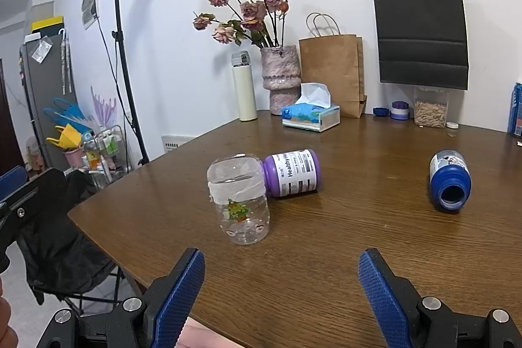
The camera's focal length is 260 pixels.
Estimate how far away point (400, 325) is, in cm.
6.8
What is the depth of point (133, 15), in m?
1.14
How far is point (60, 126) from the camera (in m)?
1.74
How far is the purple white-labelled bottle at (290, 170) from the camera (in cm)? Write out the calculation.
True size ≈ 6.4 cm
Endpoints: (288, 152), (295, 195)
Size in pixels = √((295 − 288)² + (195 − 152)²) = 44 px
Distance = focal length × true size / size in pixels = 260 × 6.4 / 44 = 37.8 cm
